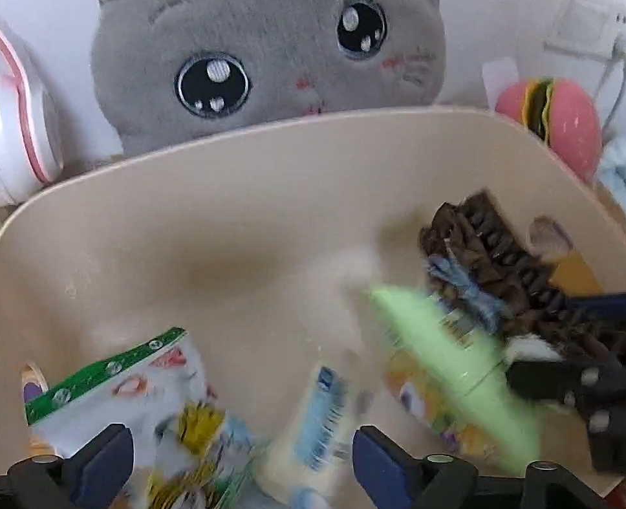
> Let me know the depth of the grey plush cat seen at column 272, row 26. Measure in inches. Answer "skip" if you can't see it.
10.8 inches.
> Find a beige basket and give the pixel. Answer "skip" if you can't see it.
column 182, row 207
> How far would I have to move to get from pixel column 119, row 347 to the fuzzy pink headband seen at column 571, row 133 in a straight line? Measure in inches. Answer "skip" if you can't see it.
skip
> Find a green snack bag and give the pixel. Answer "skip" if you can't see it.
column 460, row 375
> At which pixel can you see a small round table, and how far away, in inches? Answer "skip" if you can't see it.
skip
